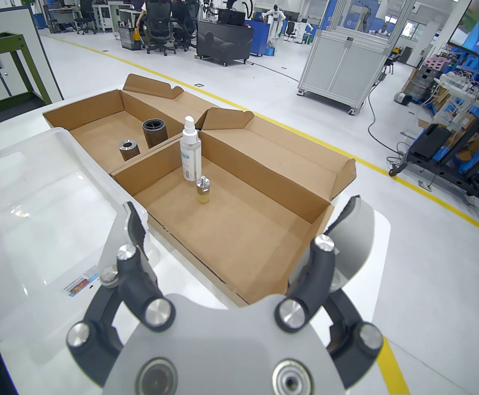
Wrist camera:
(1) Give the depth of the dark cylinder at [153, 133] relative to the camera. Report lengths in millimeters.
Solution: 398 millimeters
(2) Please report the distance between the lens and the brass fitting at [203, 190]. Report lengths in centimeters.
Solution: 34.1 centimeters
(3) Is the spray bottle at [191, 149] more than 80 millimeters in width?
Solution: no
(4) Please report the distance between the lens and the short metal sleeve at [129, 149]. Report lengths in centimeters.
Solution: 37.3 centimeters
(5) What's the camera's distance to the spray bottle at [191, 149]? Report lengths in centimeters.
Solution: 33.3 centimeters
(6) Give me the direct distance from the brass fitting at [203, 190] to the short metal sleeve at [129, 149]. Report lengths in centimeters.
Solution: 18.5 centimeters
